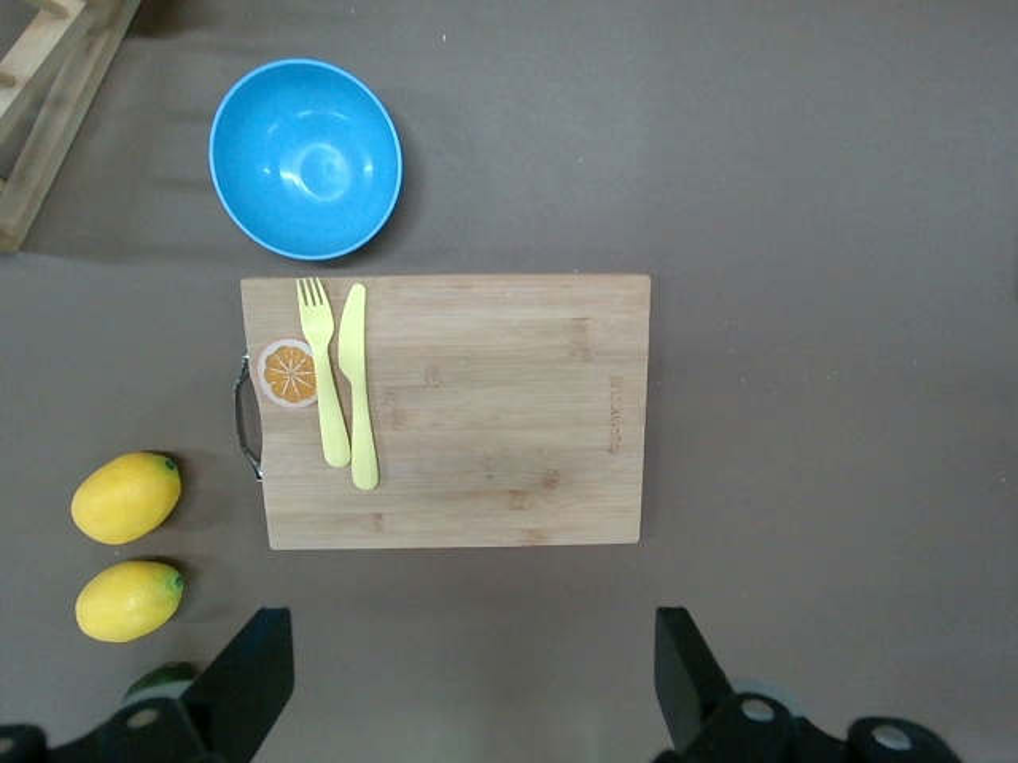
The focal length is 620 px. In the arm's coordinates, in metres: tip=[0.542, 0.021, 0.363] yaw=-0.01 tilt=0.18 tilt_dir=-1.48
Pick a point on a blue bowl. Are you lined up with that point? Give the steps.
Blue bowl: at (306, 158)
Spot straight below the gripper: (492, 351)
Offset right in the picture ~ -0.137 m
Offset up in the picture ~ 0.154 m
Picture right, in the arm's axes = (cos(yaw), sin(yaw)) = (cos(-0.01), sin(-0.01)) = (1.000, -0.010)
Picture up, in the arm's axes = (-sin(yaw), cos(yaw)) = (0.010, 1.000)
Move = offset right * picture right + offset up * picture up = -0.137 * (1.000, -0.010) + 0.154 * (0.010, 1.000) = (-0.135, 0.155) m
Goal = tip + move = (0.542, 0.021) + (-0.135, 0.155) = (0.407, 0.176) m
Length of the move = sqrt((-0.135)**2 + 0.155**2) = 0.206 m
Lined up (within 0.02 m)? 0.206 >= 0.02, so no
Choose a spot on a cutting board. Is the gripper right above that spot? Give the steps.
Cutting board: at (506, 380)
Spot straight below the gripper: (492, 351)
Offset right in the picture ~ 0.011 m
Offset up in the picture ~ -0.024 m
Picture right, in the arm's axes = (cos(yaw), sin(yaw)) = (cos(-0.01), sin(-0.01)) = (1.000, -0.010)
Picture up, in the arm's axes = (-sin(yaw), cos(yaw)) = (0.010, 1.000)
Move = offset right * picture right + offset up * picture up = 0.011 * (1.000, -0.010) + (-0.024) * (0.010, 1.000) = (0.011, -0.024) m
Goal = tip + move = (0.542, 0.021) + (0.011, -0.024) = (0.553, -0.003) m
Length of the move = sqrt(0.011**2 + (-0.024)**2) = 0.026 m
Lined up (within 0.02 m)? 0.026 >= 0.02, so no
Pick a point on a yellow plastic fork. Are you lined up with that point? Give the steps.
Yellow plastic fork: at (315, 310)
Spot straight below the gripper: (492, 351)
Offset right in the picture ~ -0.138 m
Offset up in the picture ~ 0.039 m
Picture right, in the arm's axes = (cos(yaw), sin(yaw)) = (cos(-0.01), sin(-0.01)) = (1.000, -0.010)
Picture up, in the arm's axes = (-sin(yaw), cos(yaw)) = (0.010, 1.000)
Move = offset right * picture right + offset up * picture up = -0.138 * (1.000, -0.010) + 0.039 * (0.010, 1.000) = (-0.138, 0.040) m
Goal = tip + move = (0.542, 0.021) + (-0.138, 0.040) = (0.404, 0.061) m
Length of the move = sqrt((-0.138)**2 + 0.040**2) = 0.144 m
Lined up (within 0.02 m)? 0.144 >= 0.02, so no
